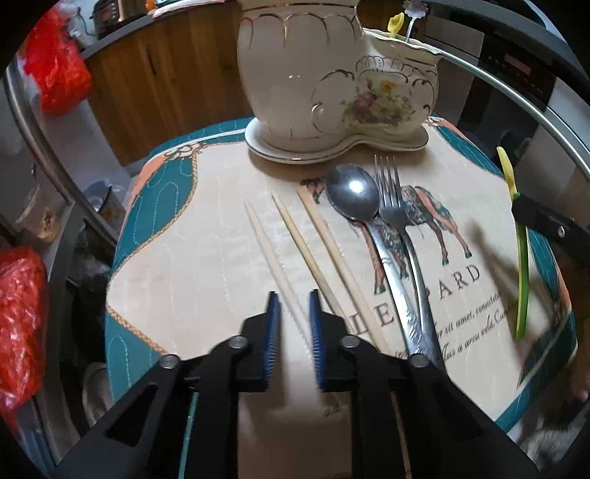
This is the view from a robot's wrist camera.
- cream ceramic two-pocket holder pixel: (332, 85)
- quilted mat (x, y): (207, 258)
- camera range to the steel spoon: 157 mm
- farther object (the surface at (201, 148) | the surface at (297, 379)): The surface at (201, 148)
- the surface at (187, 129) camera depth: 891 mm
